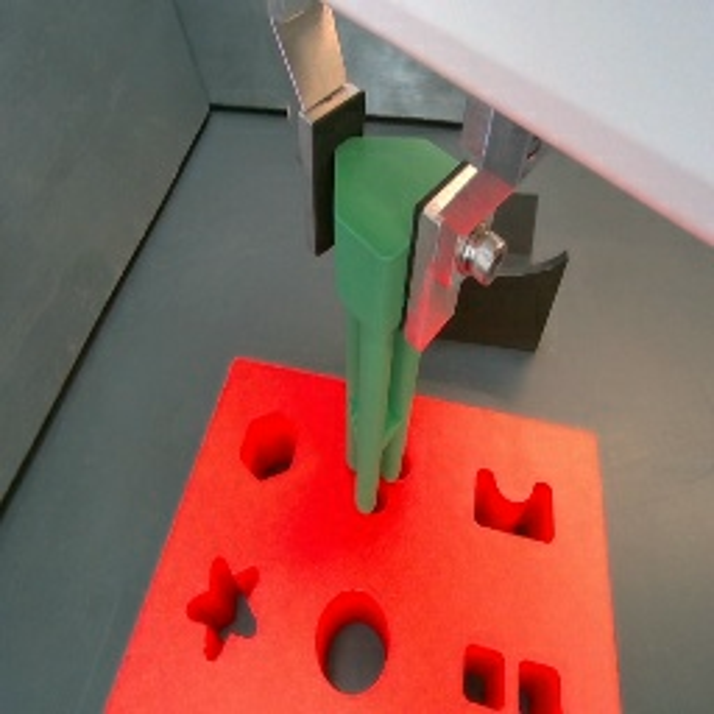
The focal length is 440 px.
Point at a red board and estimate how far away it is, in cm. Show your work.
Position in the image: (486, 561)
Opposite edges: (171, 536), (603, 536)
Apparent span = 603 − 171 = 432 px
Actual span ≈ 23.2 cm
Distance from the camera = focal length × actual span / apparent span = 440 × 23.2 / 432 = 23.6 cm
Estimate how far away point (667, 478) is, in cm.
29.0
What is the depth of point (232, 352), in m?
0.360
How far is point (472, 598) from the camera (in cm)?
21.7
